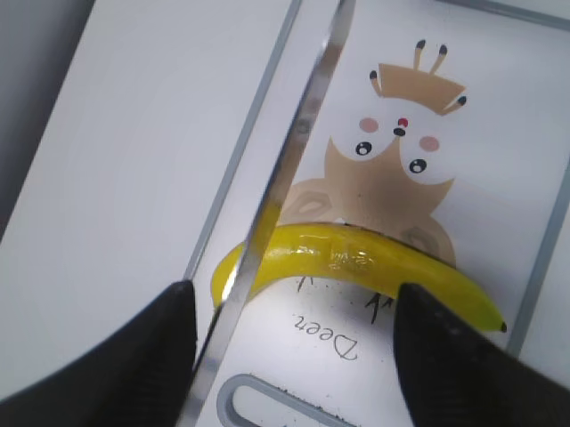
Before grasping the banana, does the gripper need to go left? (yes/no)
no
